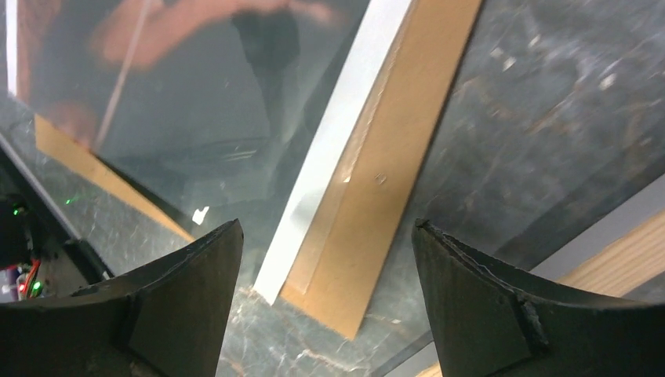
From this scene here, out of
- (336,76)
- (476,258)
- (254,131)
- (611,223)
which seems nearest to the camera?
(476,258)

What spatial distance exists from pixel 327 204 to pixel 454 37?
91 mm

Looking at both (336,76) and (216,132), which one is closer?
(336,76)

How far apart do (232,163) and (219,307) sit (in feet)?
0.30

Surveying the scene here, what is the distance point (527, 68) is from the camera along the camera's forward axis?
12.2 centimetres

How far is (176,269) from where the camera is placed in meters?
0.09

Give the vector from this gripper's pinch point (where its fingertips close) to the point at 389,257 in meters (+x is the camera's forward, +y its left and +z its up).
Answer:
(0.011, -0.029, -0.015)

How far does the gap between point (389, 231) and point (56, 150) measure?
0.28 metres

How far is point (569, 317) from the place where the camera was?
52 millimetres

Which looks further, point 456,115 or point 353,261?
point 353,261

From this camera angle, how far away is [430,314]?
124 millimetres

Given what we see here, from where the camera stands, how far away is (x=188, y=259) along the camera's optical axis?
97mm

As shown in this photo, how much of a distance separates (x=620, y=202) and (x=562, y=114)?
0.04 meters

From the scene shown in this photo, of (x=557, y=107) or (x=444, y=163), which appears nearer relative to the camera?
(x=557, y=107)

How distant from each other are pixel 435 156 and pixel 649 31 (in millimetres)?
76

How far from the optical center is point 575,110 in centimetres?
11.8

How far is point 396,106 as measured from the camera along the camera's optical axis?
5.69 inches

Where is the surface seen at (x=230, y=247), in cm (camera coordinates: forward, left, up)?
(13.0, 3.8, -2.2)

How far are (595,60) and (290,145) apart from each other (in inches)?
4.95

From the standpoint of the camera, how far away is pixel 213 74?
0.18 meters

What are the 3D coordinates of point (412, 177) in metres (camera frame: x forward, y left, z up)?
(0.148, -0.035, 0.005)

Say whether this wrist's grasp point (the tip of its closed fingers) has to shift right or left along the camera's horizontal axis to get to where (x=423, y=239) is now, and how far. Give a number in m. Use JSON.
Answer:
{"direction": "right", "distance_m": 0.038}

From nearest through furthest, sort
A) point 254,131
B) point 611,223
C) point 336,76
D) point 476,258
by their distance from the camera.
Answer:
1. point 476,258
2. point 611,223
3. point 336,76
4. point 254,131

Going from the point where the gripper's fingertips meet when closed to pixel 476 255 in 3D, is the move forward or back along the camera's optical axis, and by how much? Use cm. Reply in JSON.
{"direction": "back", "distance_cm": 5.0}

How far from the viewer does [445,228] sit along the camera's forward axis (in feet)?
0.48

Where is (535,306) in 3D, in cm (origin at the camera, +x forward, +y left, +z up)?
(6.0, -3.7, -2.1)

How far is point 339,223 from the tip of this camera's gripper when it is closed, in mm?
20
